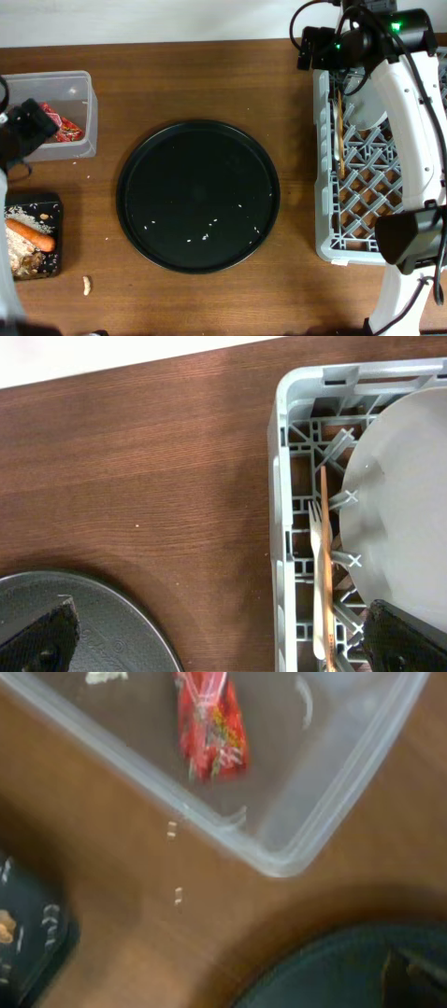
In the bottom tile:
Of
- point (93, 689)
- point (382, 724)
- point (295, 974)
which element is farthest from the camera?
point (295, 974)

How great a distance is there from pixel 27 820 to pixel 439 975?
28.4 centimetres

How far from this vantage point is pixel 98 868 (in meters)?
0.316

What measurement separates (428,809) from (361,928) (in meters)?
0.121

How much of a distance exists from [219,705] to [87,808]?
5.09 inches

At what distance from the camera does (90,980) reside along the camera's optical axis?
0.311m

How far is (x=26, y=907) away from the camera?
0.296 meters

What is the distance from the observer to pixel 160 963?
32.6 centimetres

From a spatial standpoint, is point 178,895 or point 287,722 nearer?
point 178,895

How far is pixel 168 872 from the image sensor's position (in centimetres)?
33.1

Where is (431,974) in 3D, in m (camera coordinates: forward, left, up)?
(0.086, -0.037, -0.024)

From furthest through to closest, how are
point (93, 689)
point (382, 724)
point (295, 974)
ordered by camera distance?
1. point (295, 974)
2. point (93, 689)
3. point (382, 724)

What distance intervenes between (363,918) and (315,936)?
0.145 ft

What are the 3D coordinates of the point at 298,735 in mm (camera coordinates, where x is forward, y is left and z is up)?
(365, -60, 85)

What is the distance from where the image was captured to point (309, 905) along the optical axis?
36.4 centimetres

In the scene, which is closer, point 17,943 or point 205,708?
point 17,943

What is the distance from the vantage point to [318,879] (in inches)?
14.45

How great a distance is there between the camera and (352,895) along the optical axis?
37.5cm

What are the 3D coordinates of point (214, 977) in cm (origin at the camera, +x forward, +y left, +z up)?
(33.8, 0.8, -10.3)

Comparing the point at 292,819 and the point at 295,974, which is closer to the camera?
the point at 292,819

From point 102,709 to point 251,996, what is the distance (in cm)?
24.3

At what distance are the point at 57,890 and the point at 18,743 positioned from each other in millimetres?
110

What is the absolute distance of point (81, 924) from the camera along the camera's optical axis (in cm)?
31.1
